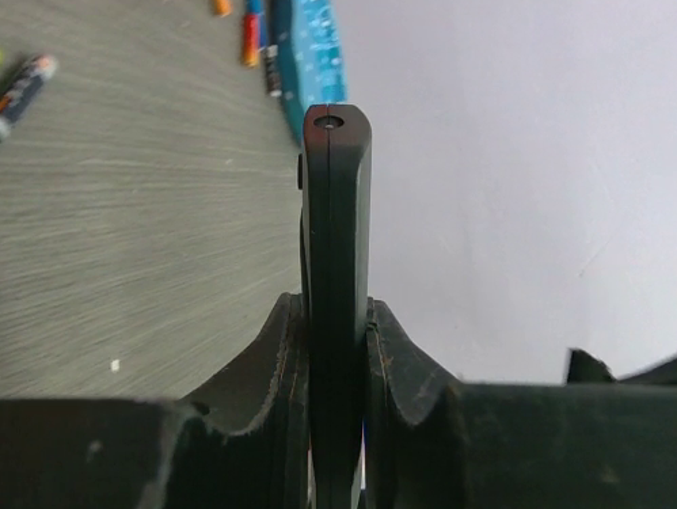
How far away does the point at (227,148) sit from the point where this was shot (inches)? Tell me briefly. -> The z-distance from the camera to the point at (227,148) is 14.4 inches.
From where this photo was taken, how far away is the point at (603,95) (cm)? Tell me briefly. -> Seen from the camera, the point at (603,95) lies at a depth of 69.5 centimetres.
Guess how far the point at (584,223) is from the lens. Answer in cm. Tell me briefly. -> The point at (584,223) has a depth from the camera of 71.9 centimetres.
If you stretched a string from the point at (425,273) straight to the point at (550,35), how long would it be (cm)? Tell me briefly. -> As the crow flies, the point at (425,273) to the point at (550,35) is 36.4 centimetres.
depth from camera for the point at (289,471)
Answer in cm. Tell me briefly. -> Looking through the camera, the point at (289,471) is about 7.1 centimetres away.
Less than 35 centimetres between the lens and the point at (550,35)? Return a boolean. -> false
